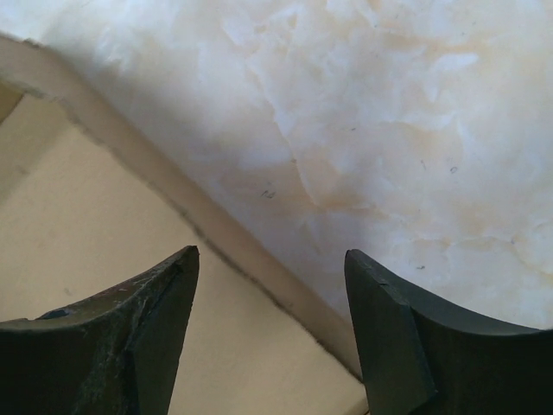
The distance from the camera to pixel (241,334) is 188 mm.
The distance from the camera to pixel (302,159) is 162 mm.
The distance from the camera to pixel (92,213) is 172 mm.
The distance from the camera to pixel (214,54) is 151 mm.
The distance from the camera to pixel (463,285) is 177 mm.
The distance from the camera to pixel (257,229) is 172 mm.
